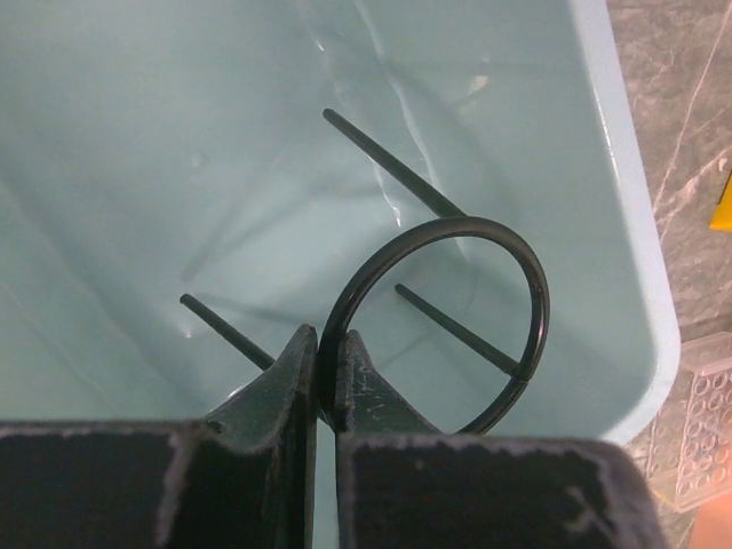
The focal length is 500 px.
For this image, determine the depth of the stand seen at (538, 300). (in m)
0.155

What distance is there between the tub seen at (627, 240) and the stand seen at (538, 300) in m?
0.033

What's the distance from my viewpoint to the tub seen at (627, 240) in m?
0.153

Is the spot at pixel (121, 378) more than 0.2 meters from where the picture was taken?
yes

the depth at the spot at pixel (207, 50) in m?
0.222

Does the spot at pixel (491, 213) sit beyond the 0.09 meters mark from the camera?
yes

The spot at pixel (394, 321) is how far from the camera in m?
0.270

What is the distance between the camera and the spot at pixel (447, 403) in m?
0.218

